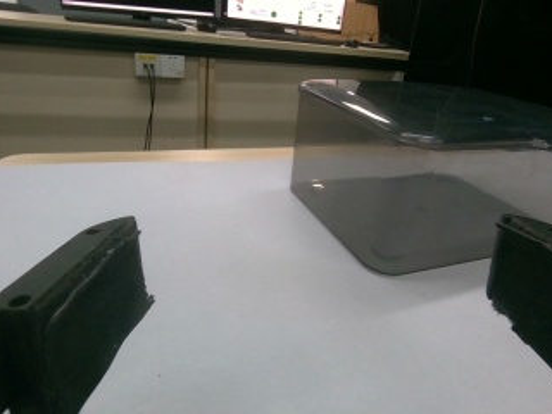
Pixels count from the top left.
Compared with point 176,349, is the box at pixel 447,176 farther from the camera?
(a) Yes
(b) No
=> a
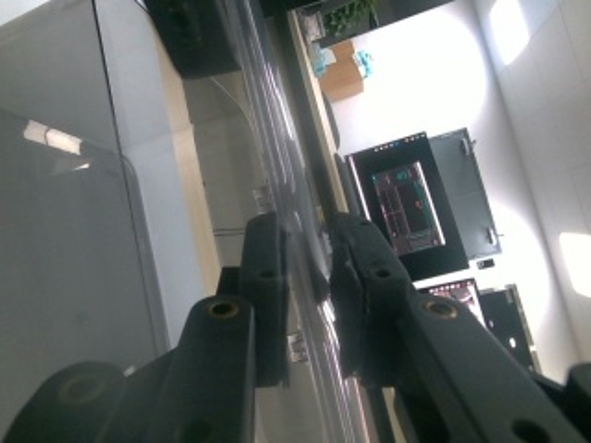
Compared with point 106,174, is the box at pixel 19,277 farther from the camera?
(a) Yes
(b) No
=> b
